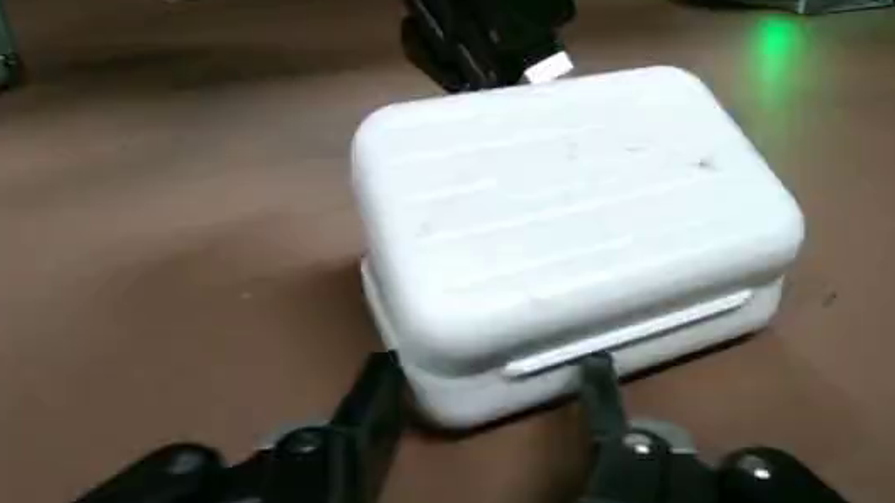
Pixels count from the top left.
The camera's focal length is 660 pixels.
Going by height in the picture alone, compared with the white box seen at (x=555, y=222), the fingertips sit lower.
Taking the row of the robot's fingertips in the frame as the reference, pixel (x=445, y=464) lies below it.
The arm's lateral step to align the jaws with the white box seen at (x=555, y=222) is 1.5 centimeters right.
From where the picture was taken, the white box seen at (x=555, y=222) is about 15.5 centimeters away.
